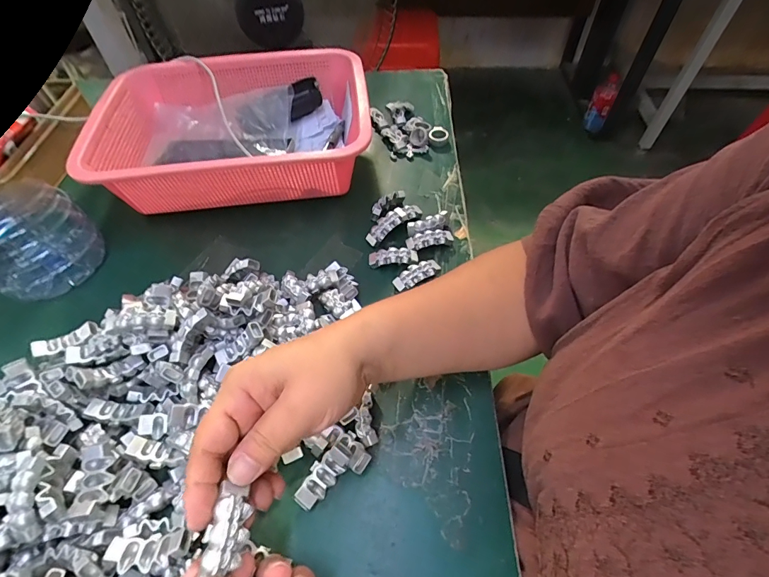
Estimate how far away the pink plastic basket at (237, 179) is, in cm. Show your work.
Edge pixels: (72, 145), (371, 118)
Actual span ≈ 35.9 cm
Apparent span = √((371 − 72)² + (145 − 118)²) = 300 px
Focal length ≈ 400 px
Depth = focal length × actual span ÷ apparent span = 400 × 35.9 ÷ 300 = 47.9 cm
